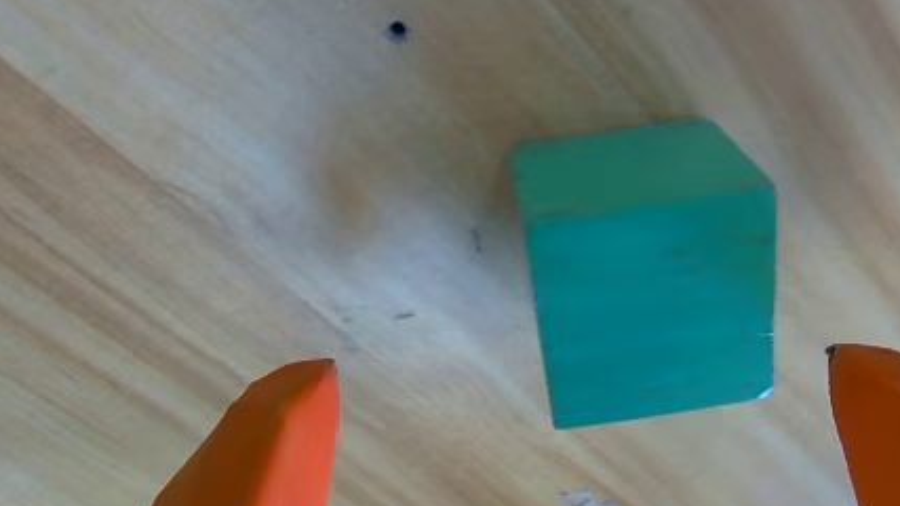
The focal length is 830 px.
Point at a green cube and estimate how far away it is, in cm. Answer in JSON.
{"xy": [646, 270], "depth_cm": 13.4}
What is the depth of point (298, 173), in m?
0.162
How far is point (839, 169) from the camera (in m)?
0.172
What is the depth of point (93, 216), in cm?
16.2
